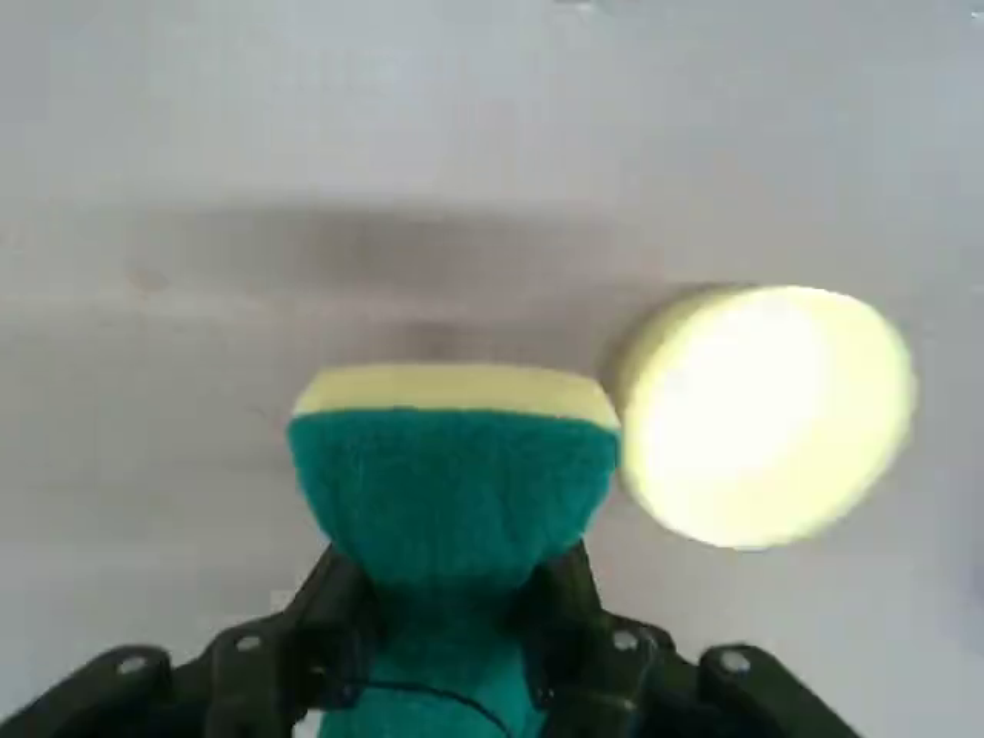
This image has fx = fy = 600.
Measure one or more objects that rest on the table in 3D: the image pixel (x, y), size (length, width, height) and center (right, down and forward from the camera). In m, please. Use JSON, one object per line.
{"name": "pale yellow cup", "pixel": [758, 417], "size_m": [0.118, 0.113, 0.044], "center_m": [0.114, 0.016, 0.261]}

